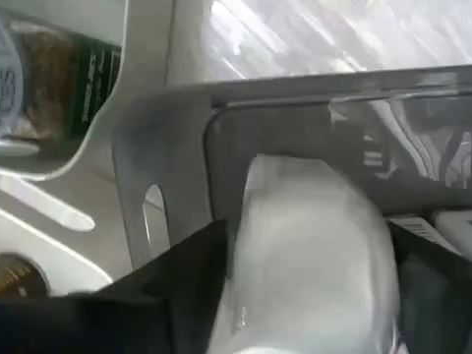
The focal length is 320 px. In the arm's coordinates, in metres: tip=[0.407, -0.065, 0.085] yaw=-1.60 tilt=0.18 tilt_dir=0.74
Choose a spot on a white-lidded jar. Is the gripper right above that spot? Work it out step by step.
White-lidded jar: at (313, 257)
Spot straight below the gripper: (303, 235)
Offset right in the image ≈ 0.004 m
Offset up in the image ≈ 0.006 m (measured in the arm's xy plane; from this camera angle, the point appears below the landing spot)
Image right, in the arm's axes = (cos(yaw), sin(yaw)) = (cos(-1.60), sin(-1.60)) = (-0.029, -1.000)
Image up, in the arm's axes = (-sin(yaw), cos(yaw)) = (1.000, -0.029)
Move = offset right × image right + offset up × image up = 0.004 × (-0.029, -1.000) + 0.006 × (1.000, -0.029) = (0.006, -0.004) m
Target = tip + move = (0.407, -0.065) + (0.006, -0.004) = (0.413, -0.069) m
Distance to move = √(0.006² + (-0.004)²) = 0.007 m
Lined up (within 0.02 m)? 0.007 < 0.02, so yes
